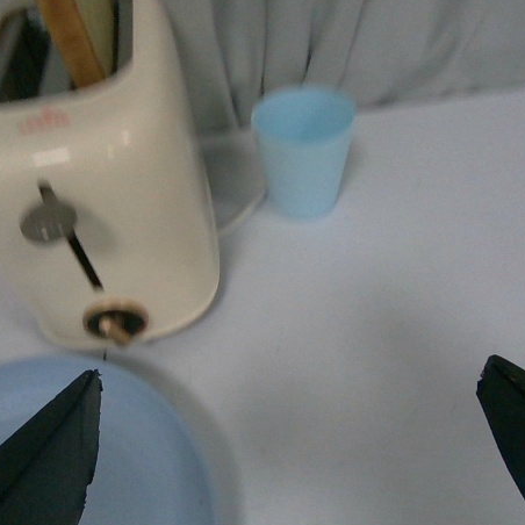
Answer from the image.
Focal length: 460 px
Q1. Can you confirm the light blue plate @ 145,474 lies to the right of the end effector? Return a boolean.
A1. False

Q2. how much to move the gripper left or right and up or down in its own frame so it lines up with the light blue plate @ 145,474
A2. You'd move 2.4 inches to the left and 6.9 inches down.

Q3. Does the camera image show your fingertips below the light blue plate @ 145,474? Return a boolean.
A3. False.

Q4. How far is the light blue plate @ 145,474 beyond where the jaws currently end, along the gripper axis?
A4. Still 4.0 inches.

